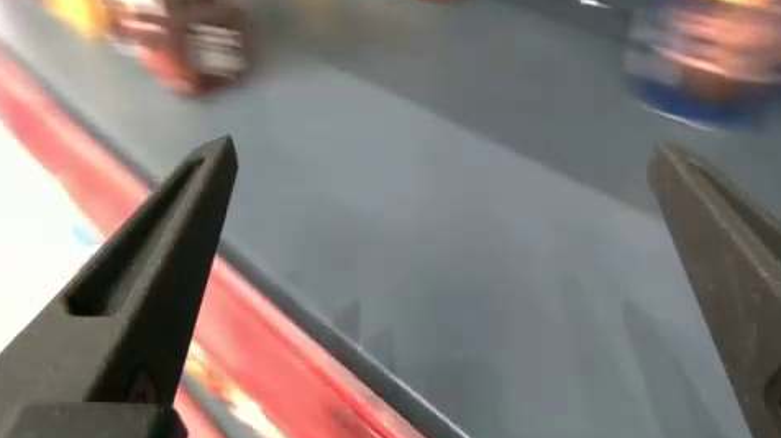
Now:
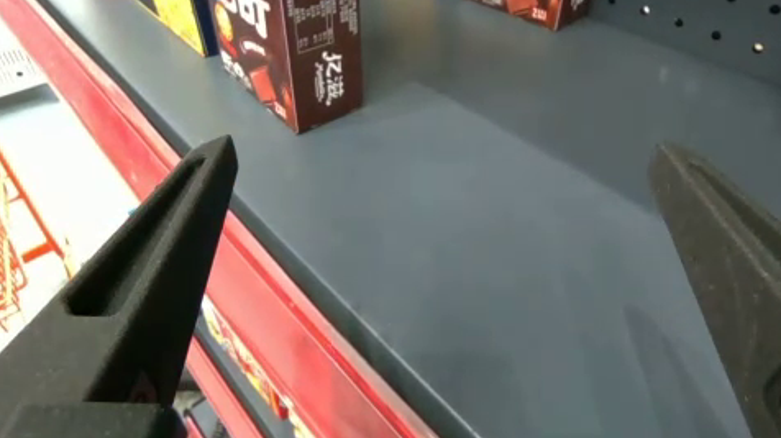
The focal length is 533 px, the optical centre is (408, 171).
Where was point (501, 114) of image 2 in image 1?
[386, 78]
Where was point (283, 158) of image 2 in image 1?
[180, 127]
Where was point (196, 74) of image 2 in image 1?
[99, 59]
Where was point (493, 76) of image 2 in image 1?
[382, 47]
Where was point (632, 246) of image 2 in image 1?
[492, 179]
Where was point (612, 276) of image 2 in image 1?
[473, 204]
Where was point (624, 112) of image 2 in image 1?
[497, 71]
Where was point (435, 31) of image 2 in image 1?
[333, 12]
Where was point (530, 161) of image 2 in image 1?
[409, 116]
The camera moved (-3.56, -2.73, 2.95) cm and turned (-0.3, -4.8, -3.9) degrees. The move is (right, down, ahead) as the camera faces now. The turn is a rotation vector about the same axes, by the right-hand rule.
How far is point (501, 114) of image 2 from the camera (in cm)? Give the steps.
Same point in image 1: (386, 78)
Lens distortion: small
Without the rotation = (386, 78) rotated by (0.3, 4.8, 3.9) degrees = (437, 75)
Parallax in x = 437 - 501 = -64 px
Pixels from centre = 437 - 408 = 29 px
Depth = (focal length * move right - pixels from centre * move ahead) / parallax = (533 * (-3.56) - 29 * 2.95) / (-64) = (-1897.48 - 85.55) / (-64) = -1983.03 / (-64) = 31.0 cm
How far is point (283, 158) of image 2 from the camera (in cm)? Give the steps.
Same point in image 1: (180, 127)
Lens distortion: small
Without the rotation = (180, 127) rotated by (0.3, 4.8, 3.9) degrees = (234, 112)
Parallax in x = 234 - 283 = -49 px
Pixels from centre = 234 - 408 = -174 px
Depth = (focal length * move right - pixels from centre * move ahead) / parallax = (533 * (-3.56) - (-174) * 2.95) / (-49) = (-1897.48 - (-513.3)) / (-49) = -1384.18 / (-49) = 28.2 cm
